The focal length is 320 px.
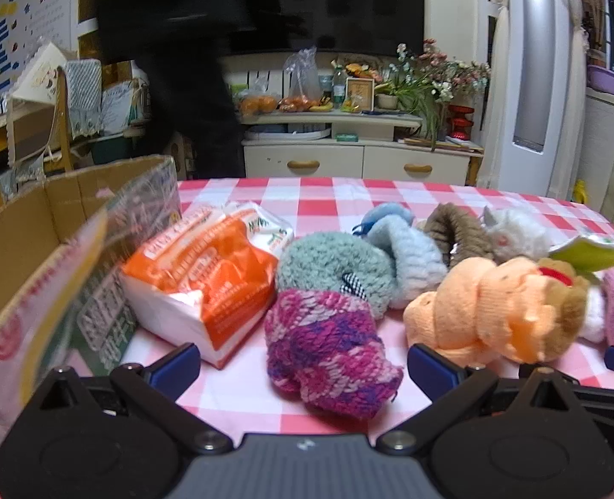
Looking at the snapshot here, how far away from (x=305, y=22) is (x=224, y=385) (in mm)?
1496

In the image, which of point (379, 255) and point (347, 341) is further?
point (379, 255)

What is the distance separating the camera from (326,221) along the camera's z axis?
1.228ft

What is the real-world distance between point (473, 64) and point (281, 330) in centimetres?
154.9

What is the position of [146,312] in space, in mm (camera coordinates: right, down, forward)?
(-112, 42, 198)

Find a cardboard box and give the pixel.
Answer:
(16, 246)

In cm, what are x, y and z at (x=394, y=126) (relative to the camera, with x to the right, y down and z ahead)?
(37.0, -52.9, 126.4)

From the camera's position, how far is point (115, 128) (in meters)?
1.34

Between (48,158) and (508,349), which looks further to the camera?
(48,158)

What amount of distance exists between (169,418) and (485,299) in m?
0.15

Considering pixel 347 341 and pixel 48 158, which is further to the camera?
pixel 48 158

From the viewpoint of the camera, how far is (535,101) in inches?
38.54

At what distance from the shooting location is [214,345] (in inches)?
7.25

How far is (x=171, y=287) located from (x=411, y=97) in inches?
55.27

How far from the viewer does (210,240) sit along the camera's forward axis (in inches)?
8.08

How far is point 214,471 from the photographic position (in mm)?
47

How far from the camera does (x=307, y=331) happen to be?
0.494 feet

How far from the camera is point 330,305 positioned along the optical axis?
0.16 metres
